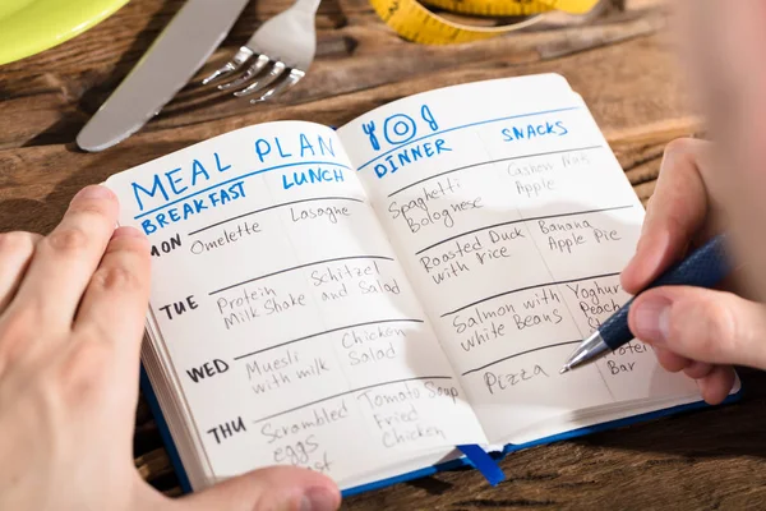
<question>Where along the depth axis is the blue notebook cover at x=432, y=469, counting from the camera?</question>
<answer>0.559 m</answer>
<question>Straight-line distance, the blue pen at x=674, y=276 to the open notebook at x=388, y=284?</question>
<answer>0.133 m</answer>
<question>The point at x=471, y=58 is further than the blue pen at x=674, y=276 by how much?</question>
<answer>0.157 m</answer>
<question>Check whether the point at x=176, y=345 lies at a greater depth than the point at x=161, y=123.</question>
<answer>No</answer>
<question>Could you estimate how far the open notebook at x=388, y=284 is from the camera?</question>
<answer>0.599 m</answer>
